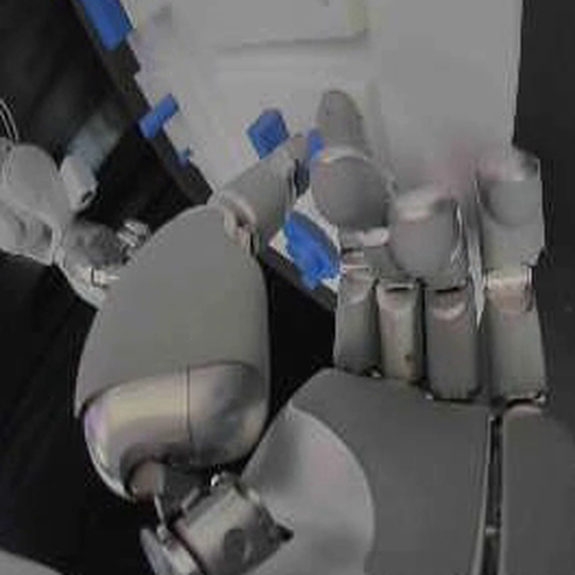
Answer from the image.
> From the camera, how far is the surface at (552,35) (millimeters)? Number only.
44
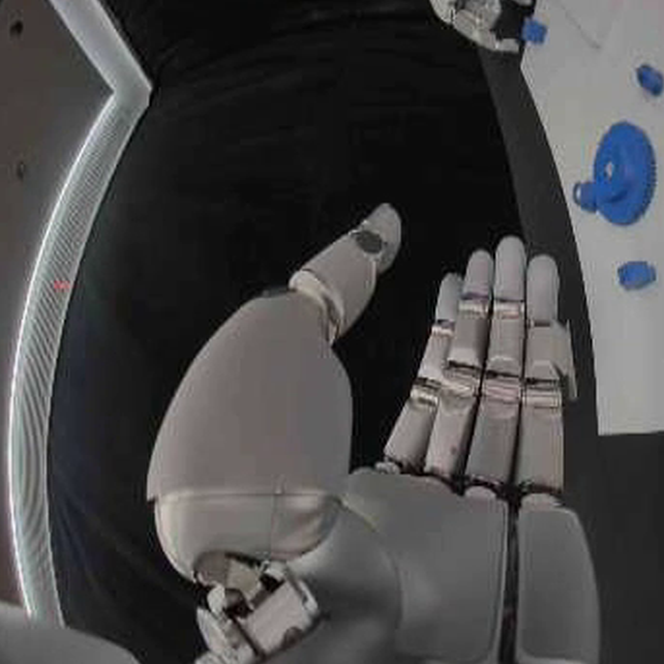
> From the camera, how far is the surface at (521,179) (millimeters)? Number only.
306
